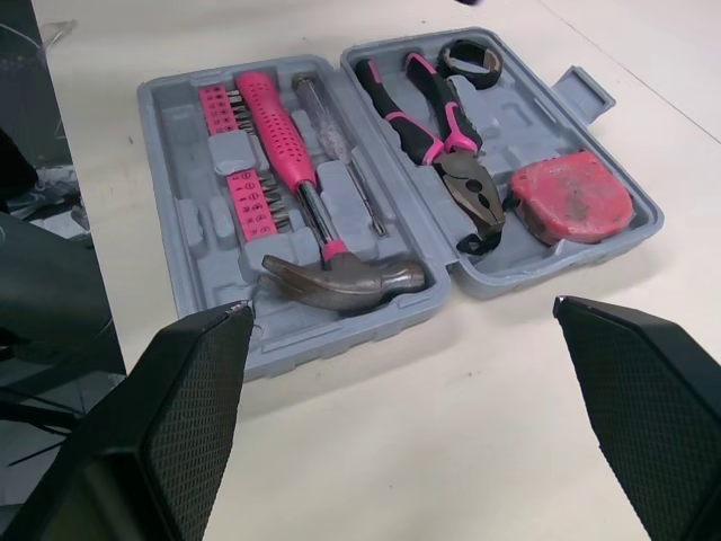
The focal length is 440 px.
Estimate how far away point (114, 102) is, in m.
0.284
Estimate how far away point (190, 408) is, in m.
0.067
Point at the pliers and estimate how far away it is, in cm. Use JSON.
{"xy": [446, 125], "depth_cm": 26.5}
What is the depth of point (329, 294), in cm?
19.3
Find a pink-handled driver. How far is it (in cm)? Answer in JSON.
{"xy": [277, 125], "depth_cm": 25.0}
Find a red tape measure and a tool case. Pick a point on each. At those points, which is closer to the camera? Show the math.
Red tape measure: at (569, 196), depth: about 23.3 cm
Tool case: at (524, 117), depth: about 28.2 cm
Comparison: 23.3 < 28.2
Closer to the camera: red tape measure
